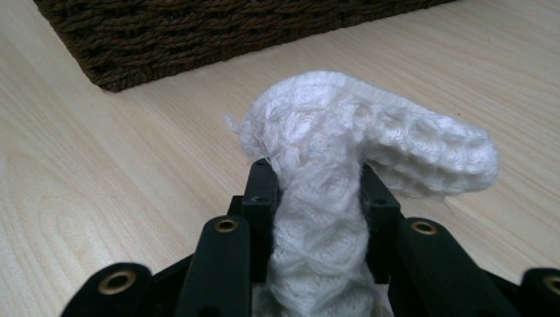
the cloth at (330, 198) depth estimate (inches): 3
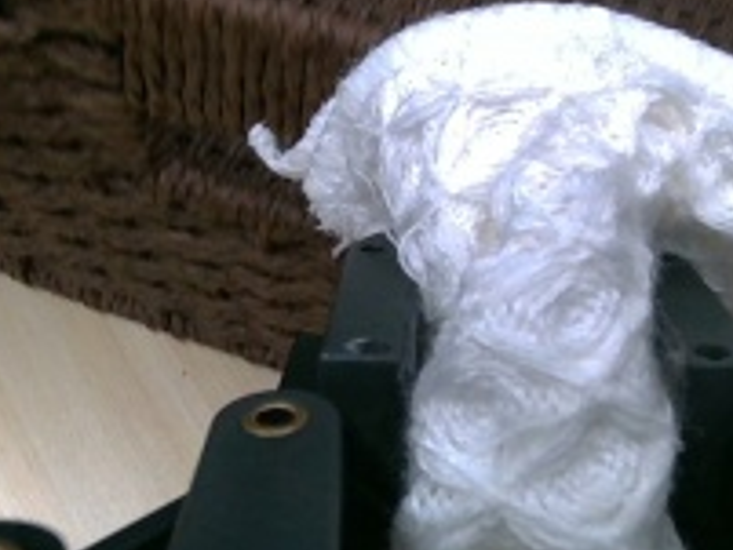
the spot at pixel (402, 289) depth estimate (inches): 3
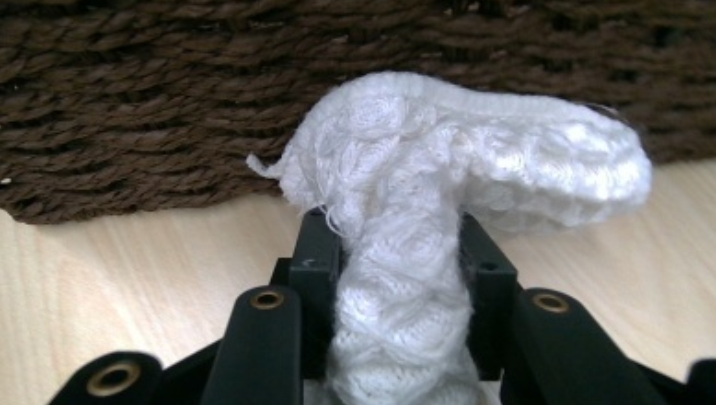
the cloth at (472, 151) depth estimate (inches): 3
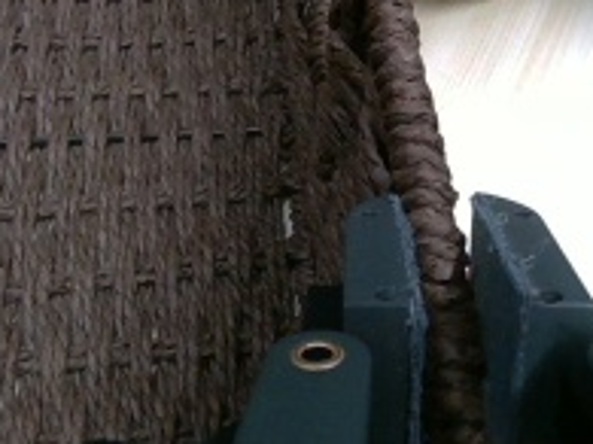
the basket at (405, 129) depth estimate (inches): 5
